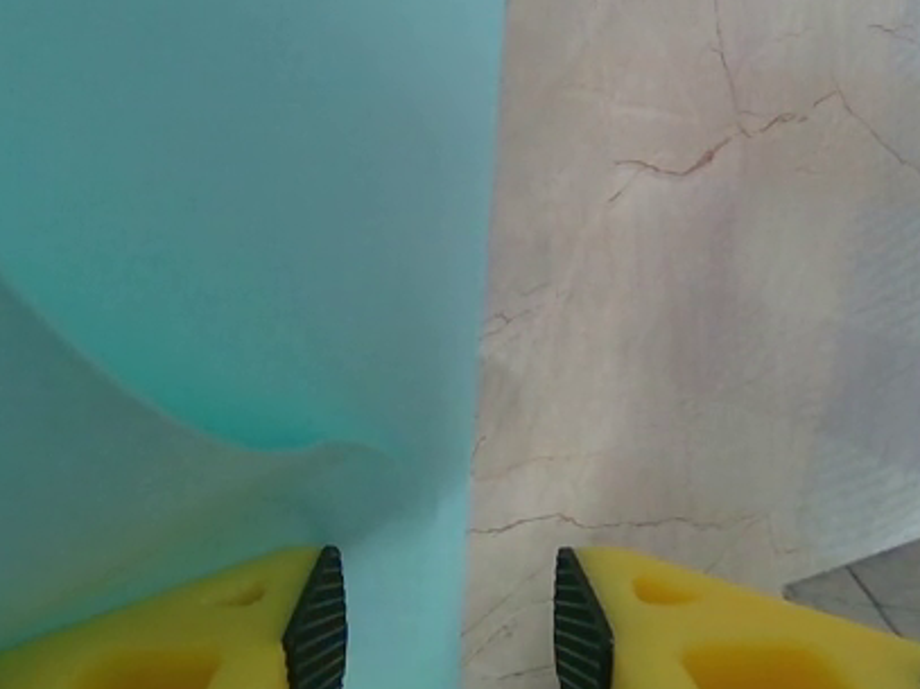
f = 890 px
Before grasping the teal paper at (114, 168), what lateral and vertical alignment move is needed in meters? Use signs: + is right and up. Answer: [-0.026, +0.049]
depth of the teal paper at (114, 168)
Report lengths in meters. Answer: 0.068
